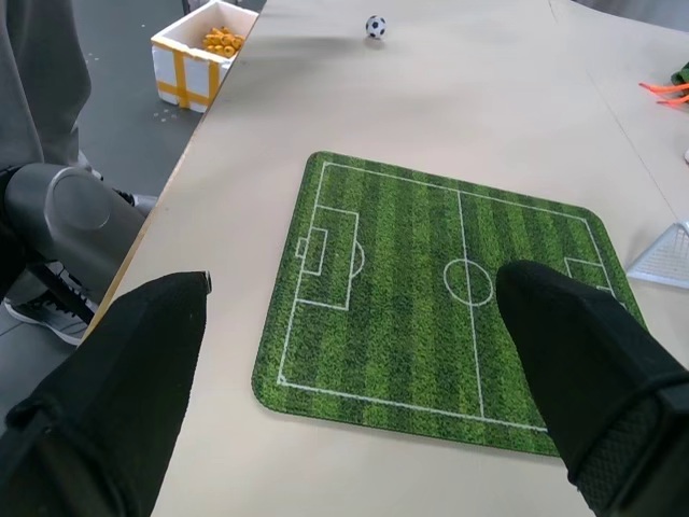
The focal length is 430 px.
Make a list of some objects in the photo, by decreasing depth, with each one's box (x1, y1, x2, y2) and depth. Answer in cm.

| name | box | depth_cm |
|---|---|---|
| white foam box | [151, 1, 258, 113] | 144.3 |
| black sneaker | [4, 291, 88, 346] | 90.2 |
| small soccer ball | [366, 16, 386, 39] | 45.6 |
| white toy goal | [628, 221, 689, 289] | 29.2 |
| green soccer field mat | [252, 153, 642, 455] | 23.8 |

